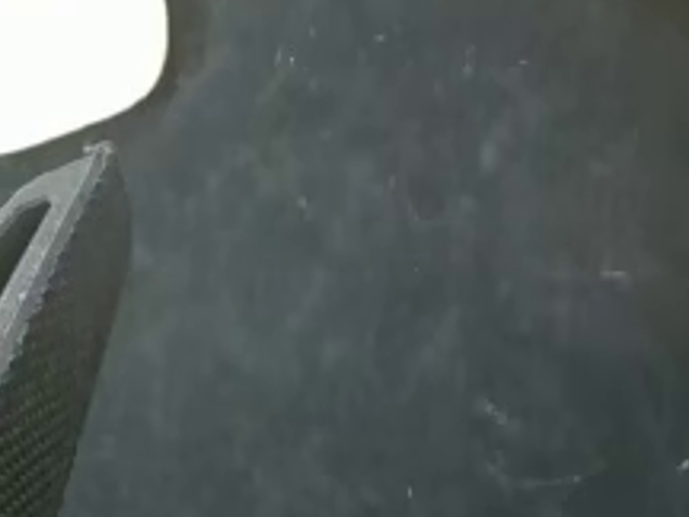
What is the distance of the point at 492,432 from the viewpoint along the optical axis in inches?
10.92

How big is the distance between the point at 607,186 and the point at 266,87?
120 millimetres

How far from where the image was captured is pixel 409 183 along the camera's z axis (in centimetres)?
30.8

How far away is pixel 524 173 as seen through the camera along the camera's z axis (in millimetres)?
292

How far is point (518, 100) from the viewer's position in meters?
0.298

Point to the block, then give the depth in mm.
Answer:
[55,39], 382 mm

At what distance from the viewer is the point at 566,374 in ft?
0.894

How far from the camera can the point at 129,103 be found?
362 millimetres

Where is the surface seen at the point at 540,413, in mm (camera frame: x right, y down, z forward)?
(53, 41, 273)

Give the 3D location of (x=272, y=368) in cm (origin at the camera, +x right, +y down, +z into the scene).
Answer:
(-2.0, 3.3, 31.4)

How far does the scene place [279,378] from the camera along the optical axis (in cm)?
31.3

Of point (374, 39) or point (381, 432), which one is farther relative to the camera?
point (374, 39)

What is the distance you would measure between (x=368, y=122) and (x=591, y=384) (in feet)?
0.351

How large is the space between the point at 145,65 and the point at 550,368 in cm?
17.9

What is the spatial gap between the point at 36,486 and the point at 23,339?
0.014 metres

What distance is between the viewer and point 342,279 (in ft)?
1.020
